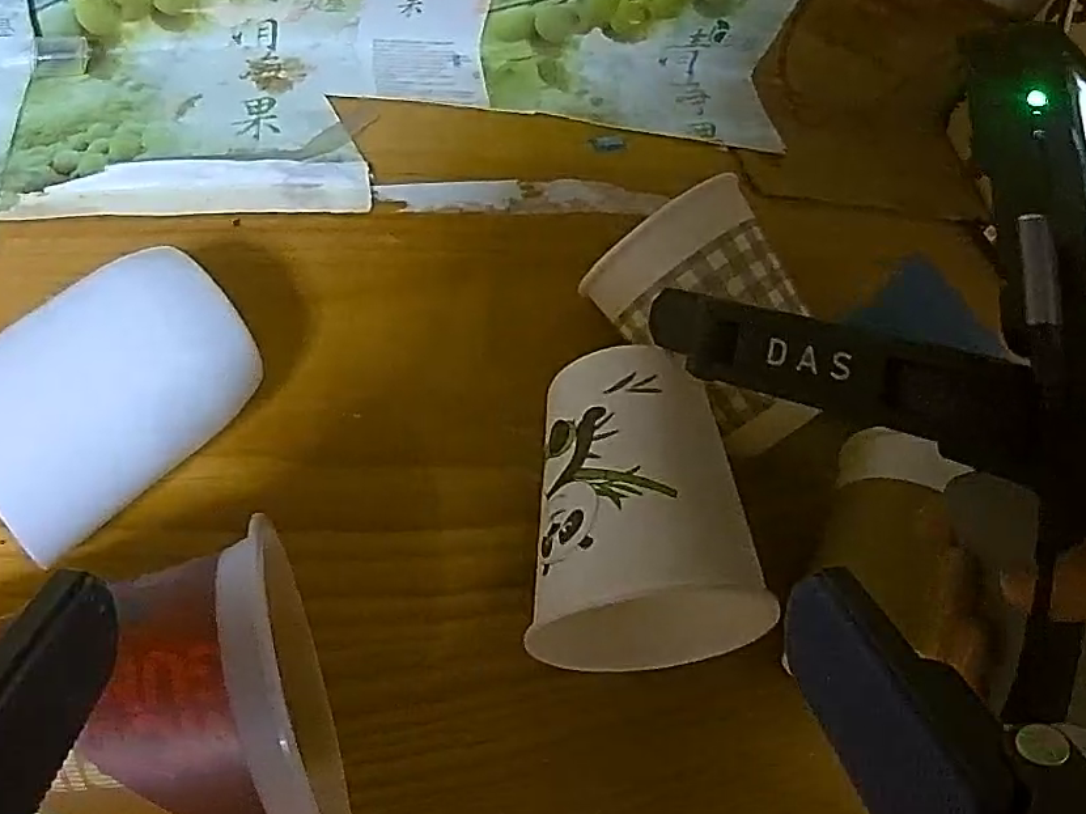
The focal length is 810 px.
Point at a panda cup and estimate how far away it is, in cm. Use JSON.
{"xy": [635, 512], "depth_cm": 20.3}
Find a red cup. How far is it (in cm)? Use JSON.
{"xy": [216, 708], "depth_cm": 14.3}
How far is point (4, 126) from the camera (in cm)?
29.9
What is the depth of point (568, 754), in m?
0.223
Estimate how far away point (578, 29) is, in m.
0.366
